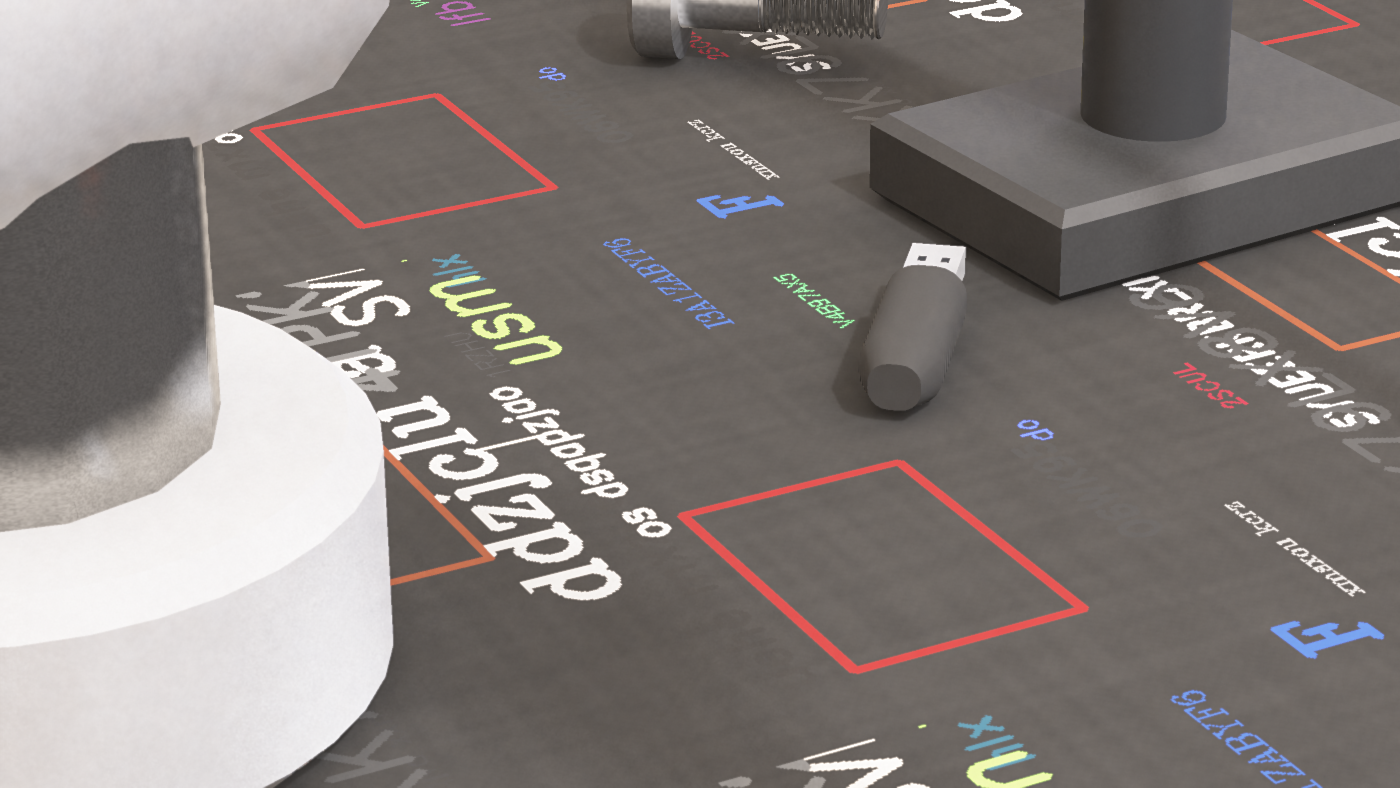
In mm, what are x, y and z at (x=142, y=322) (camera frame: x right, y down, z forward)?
(-64, -8, 428)

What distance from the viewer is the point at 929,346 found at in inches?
20.88

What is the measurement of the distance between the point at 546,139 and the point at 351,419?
0.18 meters

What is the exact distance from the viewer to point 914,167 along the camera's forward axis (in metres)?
0.59

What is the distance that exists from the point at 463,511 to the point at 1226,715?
0.11 meters

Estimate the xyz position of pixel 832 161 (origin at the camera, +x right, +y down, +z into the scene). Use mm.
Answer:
(22, -38, 619)

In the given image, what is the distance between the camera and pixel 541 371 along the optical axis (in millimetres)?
548

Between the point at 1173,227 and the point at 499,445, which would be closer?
the point at 499,445

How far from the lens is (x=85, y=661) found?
1.366 feet

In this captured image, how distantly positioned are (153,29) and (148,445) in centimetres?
5.3

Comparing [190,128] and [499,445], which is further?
[499,445]

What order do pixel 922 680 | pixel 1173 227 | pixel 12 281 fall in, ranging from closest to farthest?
1. pixel 12 281
2. pixel 922 680
3. pixel 1173 227

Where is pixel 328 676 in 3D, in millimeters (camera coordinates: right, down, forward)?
(-44, 33, 442)

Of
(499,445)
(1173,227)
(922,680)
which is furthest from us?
(1173,227)

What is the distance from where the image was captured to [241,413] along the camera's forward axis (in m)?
0.46

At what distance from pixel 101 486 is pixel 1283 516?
0.540 feet

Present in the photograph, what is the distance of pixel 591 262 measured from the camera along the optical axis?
1.913 ft

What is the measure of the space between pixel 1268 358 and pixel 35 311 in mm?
205

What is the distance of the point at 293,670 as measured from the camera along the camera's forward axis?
1.429 ft

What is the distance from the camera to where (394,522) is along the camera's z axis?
50.5cm

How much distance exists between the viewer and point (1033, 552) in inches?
19.52

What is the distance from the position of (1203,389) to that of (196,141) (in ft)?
0.56

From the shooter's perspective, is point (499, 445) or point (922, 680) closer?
point (922, 680)
